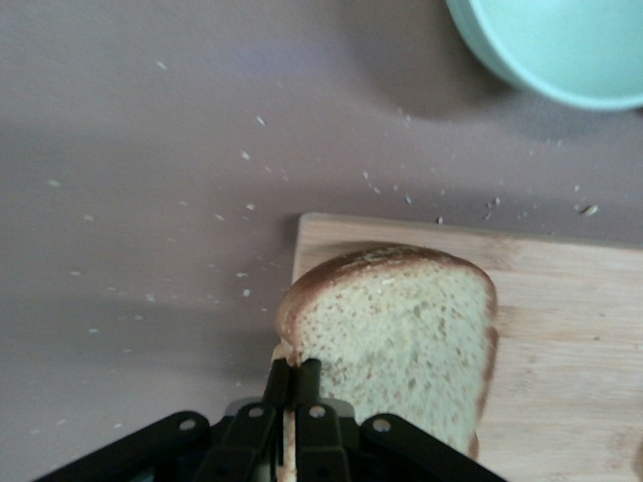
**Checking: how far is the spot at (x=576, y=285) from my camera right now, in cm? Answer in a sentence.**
The estimated depth of the spot at (x=576, y=285) from the camera is 20 cm.

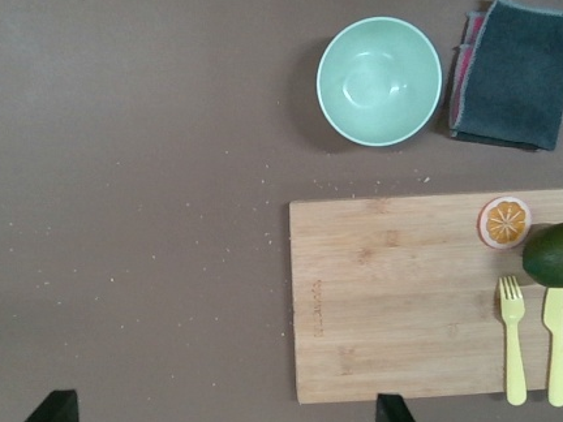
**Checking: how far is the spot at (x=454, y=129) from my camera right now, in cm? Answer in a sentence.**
The estimated depth of the spot at (x=454, y=129) from the camera is 53 cm.

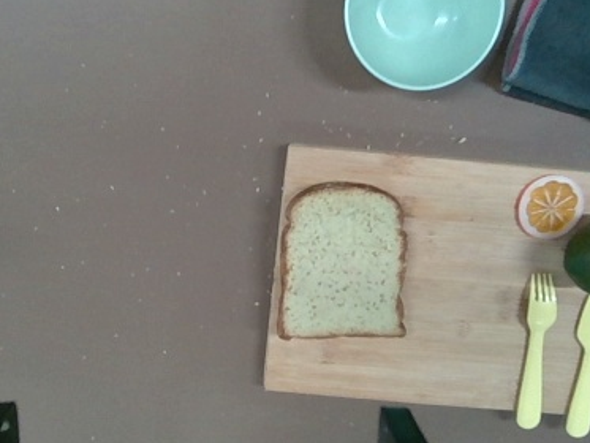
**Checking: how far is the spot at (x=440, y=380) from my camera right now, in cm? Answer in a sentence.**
The estimated depth of the spot at (x=440, y=380) from the camera is 60 cm.

